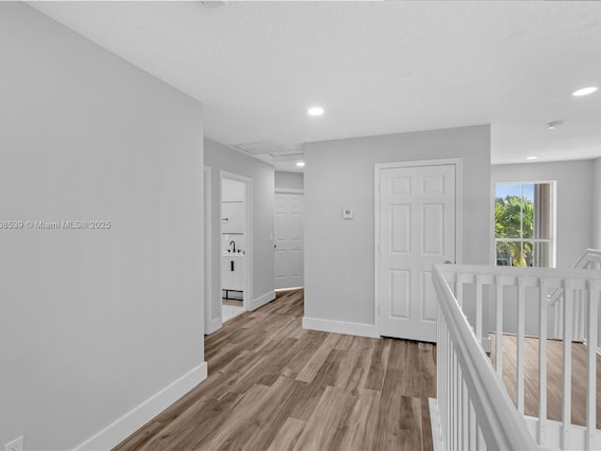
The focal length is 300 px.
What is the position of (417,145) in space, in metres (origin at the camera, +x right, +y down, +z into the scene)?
(1.34, -0.91, 3.42)

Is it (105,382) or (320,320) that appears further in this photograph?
(320,320)

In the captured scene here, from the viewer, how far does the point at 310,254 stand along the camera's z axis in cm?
395

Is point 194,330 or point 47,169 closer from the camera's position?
point 47,169

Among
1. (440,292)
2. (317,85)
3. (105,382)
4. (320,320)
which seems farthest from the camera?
(320,320)

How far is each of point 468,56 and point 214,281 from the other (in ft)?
11.3

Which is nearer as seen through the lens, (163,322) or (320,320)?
(163,322)

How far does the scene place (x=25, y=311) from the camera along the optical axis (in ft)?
4.92

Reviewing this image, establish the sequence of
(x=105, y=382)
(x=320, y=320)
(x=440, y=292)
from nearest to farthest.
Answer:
(x=440, y=292), (x=105, y=382), (x=320, y=320)

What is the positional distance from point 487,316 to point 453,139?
6.48 feet

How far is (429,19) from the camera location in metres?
1.51

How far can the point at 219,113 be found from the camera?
9.61ft

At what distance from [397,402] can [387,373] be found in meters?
0.46

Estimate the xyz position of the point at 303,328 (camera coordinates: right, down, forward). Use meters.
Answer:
(0.04, 1.34, 3.95)

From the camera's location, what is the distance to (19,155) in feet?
4.86

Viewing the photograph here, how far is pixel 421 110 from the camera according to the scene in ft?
9.07

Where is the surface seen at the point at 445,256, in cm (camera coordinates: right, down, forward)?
(162, 35, 331)

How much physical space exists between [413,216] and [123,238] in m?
2.83

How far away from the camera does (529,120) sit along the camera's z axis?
118 inches

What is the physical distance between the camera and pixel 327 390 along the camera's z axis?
98.5 inches

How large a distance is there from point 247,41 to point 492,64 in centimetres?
156

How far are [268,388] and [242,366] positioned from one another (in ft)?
1.55

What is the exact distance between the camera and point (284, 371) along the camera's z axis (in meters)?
2.84
